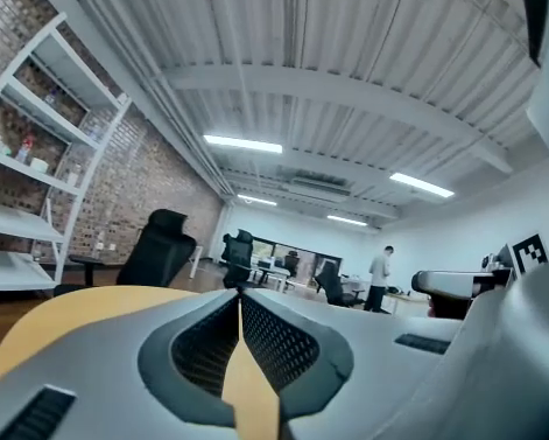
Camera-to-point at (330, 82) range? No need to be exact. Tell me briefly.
Approximately 1.5 m.
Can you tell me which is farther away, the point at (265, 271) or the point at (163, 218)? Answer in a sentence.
I'd go with the point at (265, 271).
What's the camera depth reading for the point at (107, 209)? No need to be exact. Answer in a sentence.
It's roughly 1.8 m from the lens.
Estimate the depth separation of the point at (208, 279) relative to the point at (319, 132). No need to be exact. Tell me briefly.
Looks like 1.1 m.
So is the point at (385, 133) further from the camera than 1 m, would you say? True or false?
true
